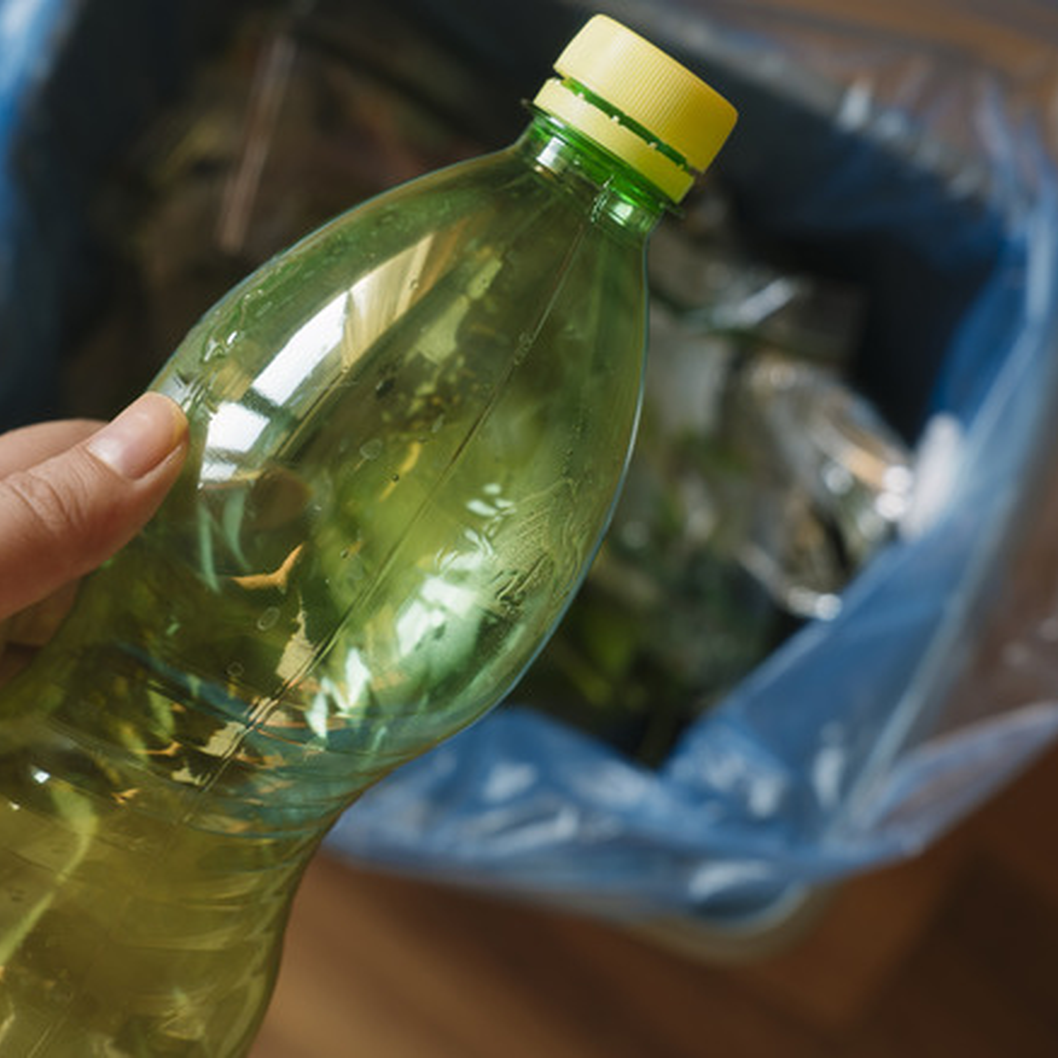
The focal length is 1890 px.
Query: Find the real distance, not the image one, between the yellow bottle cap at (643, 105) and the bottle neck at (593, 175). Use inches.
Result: The yellow bottle cap at (643, 105) and the bottle neck at (593, 175) sit about 1.1 inches from each other.
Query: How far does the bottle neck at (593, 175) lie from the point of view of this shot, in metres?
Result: The estimated depth of the bottle neck at (593, 175) from the camera is 0.326 metres.
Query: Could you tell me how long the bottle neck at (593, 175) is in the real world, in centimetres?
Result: Measured end to end, the bottle neck at (593, 175) is approximately 2.8 centimetres.
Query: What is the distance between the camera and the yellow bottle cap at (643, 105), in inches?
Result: Measured from the camera, the yellow bottle cap at (643, 105) is 11.8 inches away.
